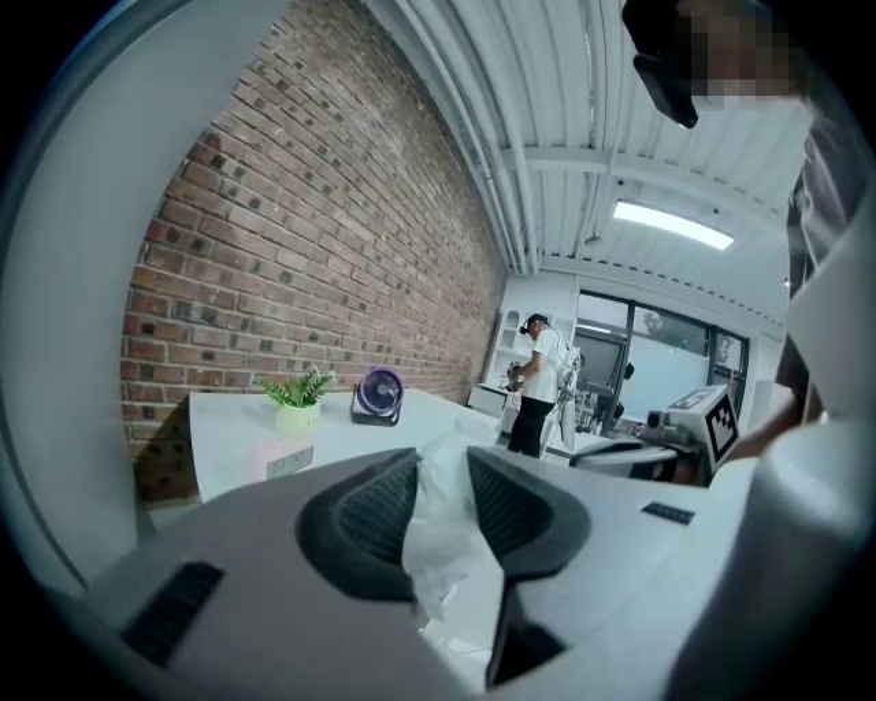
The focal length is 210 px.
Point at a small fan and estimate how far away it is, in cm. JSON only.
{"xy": [375, 405], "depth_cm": 63.3}
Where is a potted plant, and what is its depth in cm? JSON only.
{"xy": [296, 397], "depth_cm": 45.1}
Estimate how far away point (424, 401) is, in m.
1.141
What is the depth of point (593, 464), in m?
0.146
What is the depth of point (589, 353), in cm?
279.3
